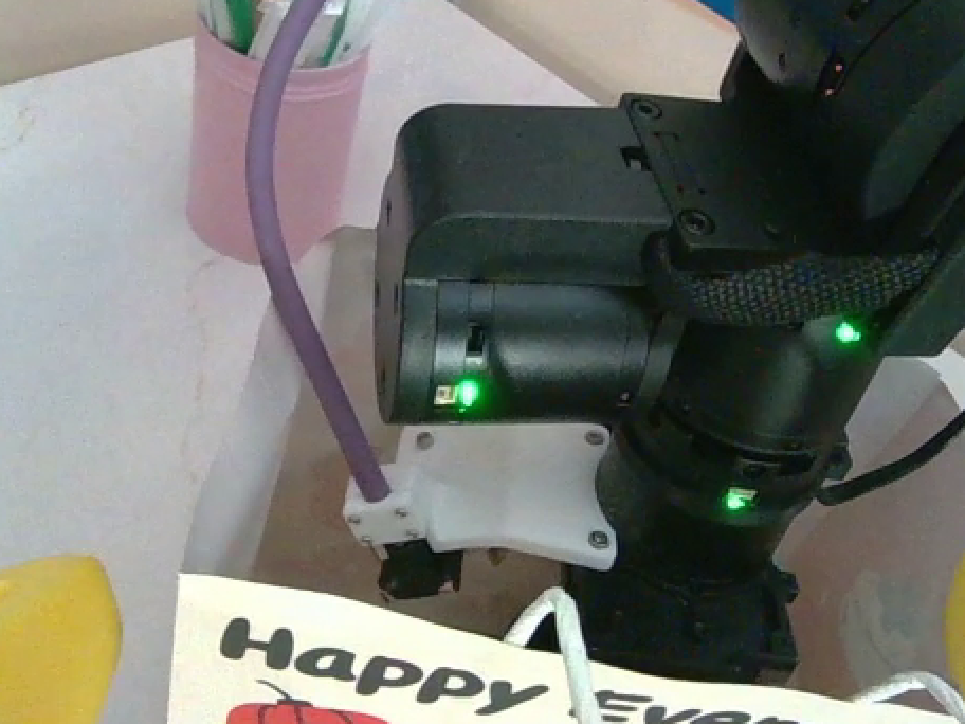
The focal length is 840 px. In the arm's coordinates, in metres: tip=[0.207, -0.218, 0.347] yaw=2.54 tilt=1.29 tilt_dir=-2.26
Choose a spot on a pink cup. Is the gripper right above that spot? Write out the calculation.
Pink cup: at (318, 111)
Where the gripper would land: below the picture
Offset right in the picture: about -0.069 m
Offset up in the picture: about 0.389 m
Picture right, in the arm's axes = (cos(yaw), sin(yaw)) = (cos(2.54), sin(2.54)) = (-0.824, 0.566)
Picture up, in the arm's axes = (-sin(yaw), cos(yaw)) = (-0.566, -0.824)
Move = offset right * picture right + offset up * picture up = -0.069 * (-0.824, 0.566) + 0.389 * (-0.566, -0.824) = (-0.163, -0.360) m
New position = tip + move = (0.207, -0.218) + (-0.163, -0.360) = (0.044, -0.578) m
Distance to move = sqrt((-0.163)^2 + (-0.360)^2) = 0.395 m
Lined up (within 0.02 m)? 0.395 >= 0.02, so no
